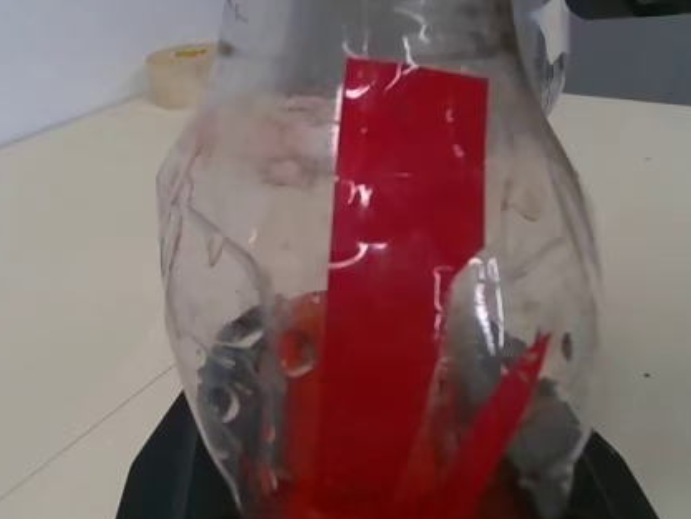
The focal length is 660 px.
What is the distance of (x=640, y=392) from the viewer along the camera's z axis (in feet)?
0.918

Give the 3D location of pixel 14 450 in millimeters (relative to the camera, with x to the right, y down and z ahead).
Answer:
(-142, 82, 268)

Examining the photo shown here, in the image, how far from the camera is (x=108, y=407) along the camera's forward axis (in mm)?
289

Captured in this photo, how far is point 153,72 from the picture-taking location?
27.43 inches

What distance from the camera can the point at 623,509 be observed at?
6.7 centimetres

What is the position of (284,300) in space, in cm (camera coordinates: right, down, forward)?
(-0.6, 0.4, 6.2)

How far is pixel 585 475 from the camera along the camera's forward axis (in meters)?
0.070

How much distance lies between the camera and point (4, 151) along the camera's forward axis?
0.589 metres

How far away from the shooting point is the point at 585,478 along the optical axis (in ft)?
0.229

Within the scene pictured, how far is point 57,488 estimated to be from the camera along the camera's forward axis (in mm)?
250

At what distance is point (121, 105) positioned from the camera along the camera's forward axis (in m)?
0.696
